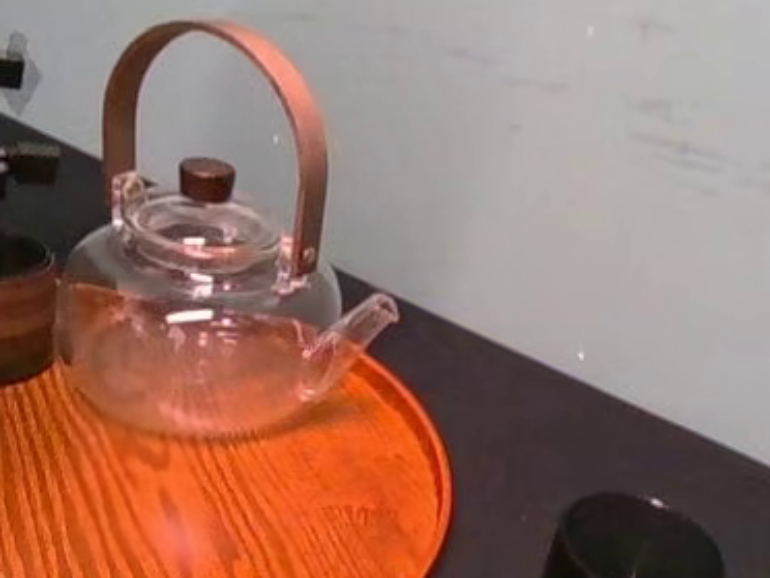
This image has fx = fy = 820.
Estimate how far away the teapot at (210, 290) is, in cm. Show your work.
Real span ≈ 18.7 cm
Edge pixels: (118, 59), (266, 428)
Span in the image = √((266 − 118)² + (428 − 59)²) = 398 px
Distance = focal length × real span ÷ span in the image = 820 × 18.7 ÷ 398 = 38.5 cm
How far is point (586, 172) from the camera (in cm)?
51.4
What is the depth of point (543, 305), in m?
0.56
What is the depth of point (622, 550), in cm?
34.6
